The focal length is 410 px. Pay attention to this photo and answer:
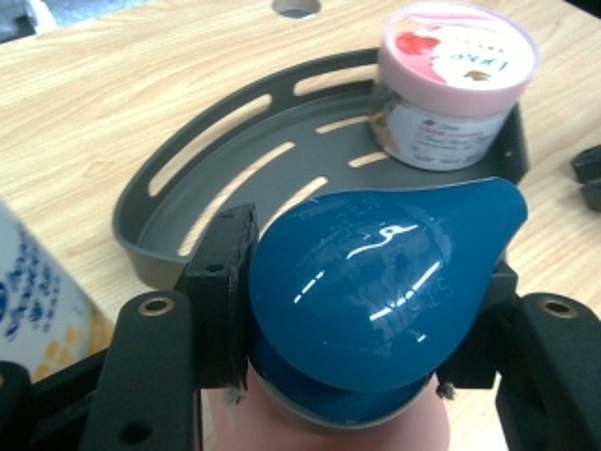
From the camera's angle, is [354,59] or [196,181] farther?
[354,59]

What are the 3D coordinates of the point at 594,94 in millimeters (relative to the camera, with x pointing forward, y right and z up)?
(348, 250, 111)

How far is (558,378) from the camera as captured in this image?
56 mm

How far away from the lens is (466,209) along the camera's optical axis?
83 mm

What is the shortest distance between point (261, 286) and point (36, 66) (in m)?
0.373

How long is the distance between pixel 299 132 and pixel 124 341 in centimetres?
25.6

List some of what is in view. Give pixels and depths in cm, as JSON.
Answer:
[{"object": "glossy blue teardrop-shaped lid", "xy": [376, 282], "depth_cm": 7.2}]

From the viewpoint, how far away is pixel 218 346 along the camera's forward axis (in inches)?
3.08

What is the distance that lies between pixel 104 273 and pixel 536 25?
1.490 ft

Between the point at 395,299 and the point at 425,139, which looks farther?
the point at 425,139

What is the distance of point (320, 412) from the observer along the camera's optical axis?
8.0 centimetres

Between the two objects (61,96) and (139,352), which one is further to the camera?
(61,96)

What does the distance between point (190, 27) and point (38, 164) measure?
0.641 feet

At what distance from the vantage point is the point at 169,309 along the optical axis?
0.071 m

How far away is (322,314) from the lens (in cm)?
7.1

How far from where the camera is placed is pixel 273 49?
0.367 metres

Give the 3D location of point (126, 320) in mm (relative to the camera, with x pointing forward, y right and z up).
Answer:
(68, -29, -16)

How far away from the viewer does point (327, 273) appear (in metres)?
0.073
